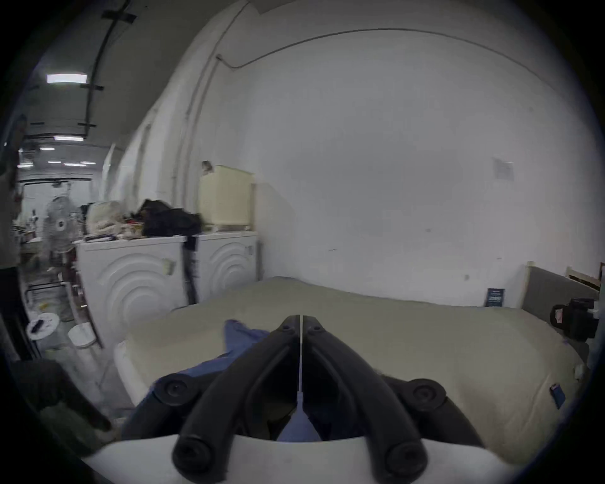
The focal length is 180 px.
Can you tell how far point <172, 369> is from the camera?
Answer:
34.5 cm.
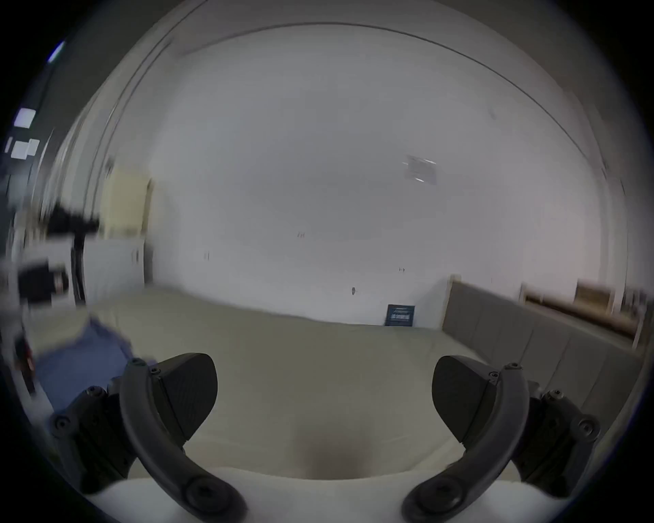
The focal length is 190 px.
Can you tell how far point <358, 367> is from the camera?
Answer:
62.9 cm.
